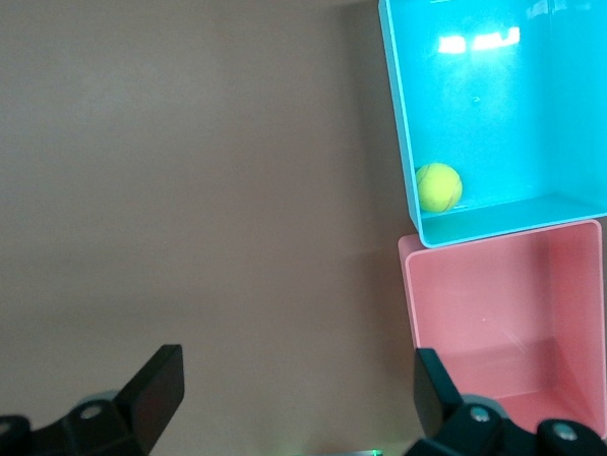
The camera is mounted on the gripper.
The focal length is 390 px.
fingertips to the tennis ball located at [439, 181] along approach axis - 35.3 centimeters
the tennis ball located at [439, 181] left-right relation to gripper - Right
